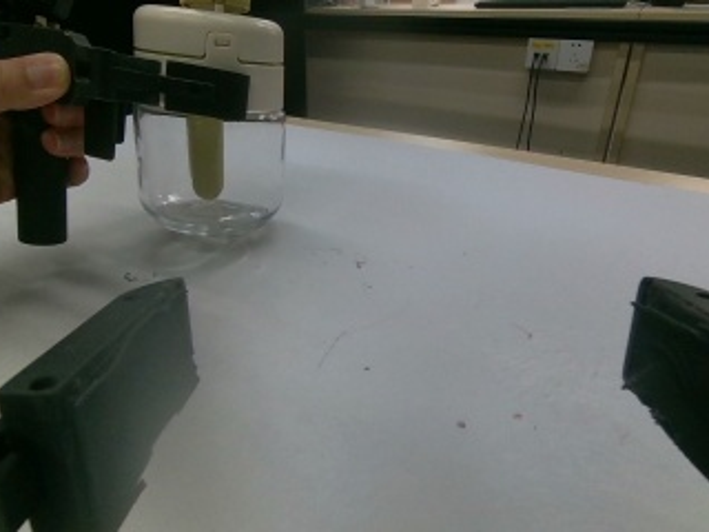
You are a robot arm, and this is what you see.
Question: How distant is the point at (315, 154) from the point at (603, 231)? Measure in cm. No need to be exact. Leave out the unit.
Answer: 26

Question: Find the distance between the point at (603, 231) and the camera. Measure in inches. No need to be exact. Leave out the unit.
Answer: 12

